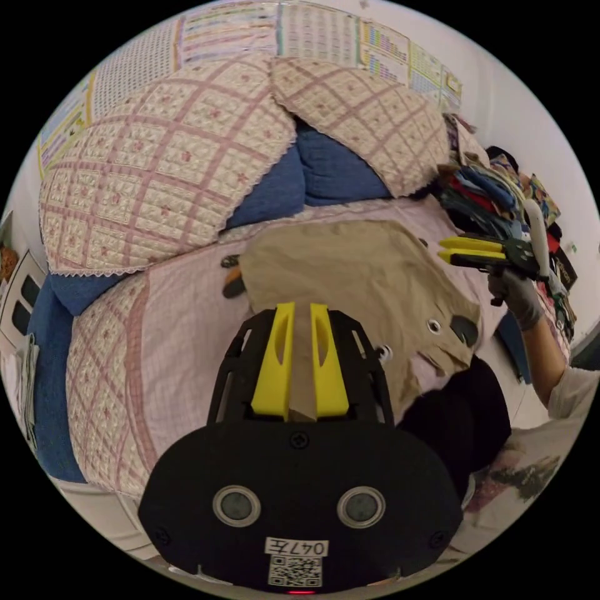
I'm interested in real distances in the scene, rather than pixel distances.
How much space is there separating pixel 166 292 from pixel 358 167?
3.405 ft

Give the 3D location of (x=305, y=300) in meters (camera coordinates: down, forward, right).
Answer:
(-0.018, 0.489, 0.006)

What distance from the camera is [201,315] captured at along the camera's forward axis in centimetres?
48.2

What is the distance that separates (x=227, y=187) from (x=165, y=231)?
0.948 feet

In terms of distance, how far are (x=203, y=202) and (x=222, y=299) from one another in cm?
38.3

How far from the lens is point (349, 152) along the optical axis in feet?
2.127

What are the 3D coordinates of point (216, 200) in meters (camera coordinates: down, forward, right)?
(-0.398, 0.540, -0.327)

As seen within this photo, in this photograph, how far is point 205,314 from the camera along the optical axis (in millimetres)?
486

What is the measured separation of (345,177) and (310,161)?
0.192 m

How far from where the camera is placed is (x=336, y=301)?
1.616ft

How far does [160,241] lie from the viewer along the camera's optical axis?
0.523 metres

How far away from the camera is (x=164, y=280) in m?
0.549

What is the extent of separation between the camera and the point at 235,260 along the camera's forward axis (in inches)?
22.99

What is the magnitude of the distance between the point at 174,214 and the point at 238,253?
0.301 metres

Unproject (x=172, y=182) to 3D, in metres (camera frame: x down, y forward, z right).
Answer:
(-0.443, 0.422, -0.469)

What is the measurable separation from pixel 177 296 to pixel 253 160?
0.585 meters

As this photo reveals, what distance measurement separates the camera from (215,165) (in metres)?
0.469

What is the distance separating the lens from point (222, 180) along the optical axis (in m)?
0.510
